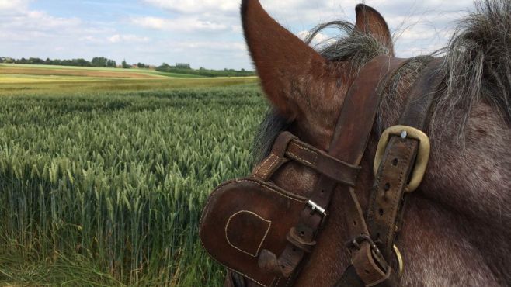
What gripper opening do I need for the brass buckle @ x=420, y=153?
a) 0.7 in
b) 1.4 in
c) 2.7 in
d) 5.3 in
c

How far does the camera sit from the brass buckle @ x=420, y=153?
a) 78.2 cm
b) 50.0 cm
a

